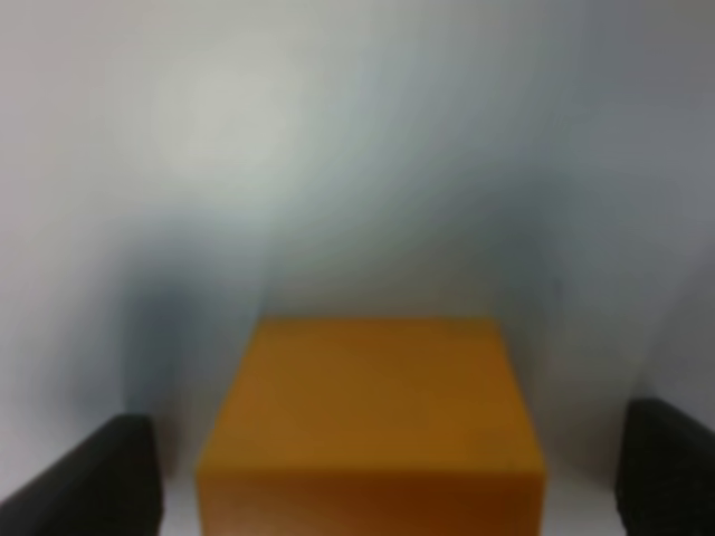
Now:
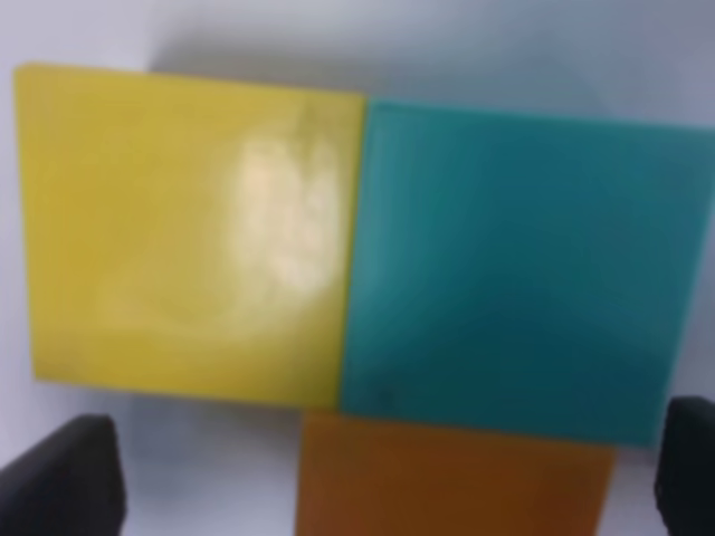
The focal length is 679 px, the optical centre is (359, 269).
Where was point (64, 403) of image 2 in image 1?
out of view
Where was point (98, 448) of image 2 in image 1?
on the gripper
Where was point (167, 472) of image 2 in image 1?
out of view
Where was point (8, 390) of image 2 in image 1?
out of view
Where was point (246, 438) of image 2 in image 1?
out of view
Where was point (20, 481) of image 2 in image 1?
on the gripper
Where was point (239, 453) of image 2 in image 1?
out of view
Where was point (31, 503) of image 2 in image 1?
on the gripper
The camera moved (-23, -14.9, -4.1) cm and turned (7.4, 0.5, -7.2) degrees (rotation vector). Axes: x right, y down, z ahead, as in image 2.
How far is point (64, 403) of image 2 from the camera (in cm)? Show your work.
Same point in image 1: out of view, so can't triangulate
Estimated depth ≈ 15.4 cm
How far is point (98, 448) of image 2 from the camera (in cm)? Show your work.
Same point in image 1: it moves with the camera, so can't triangulate
Estimated depth ≈ 11.0 cm
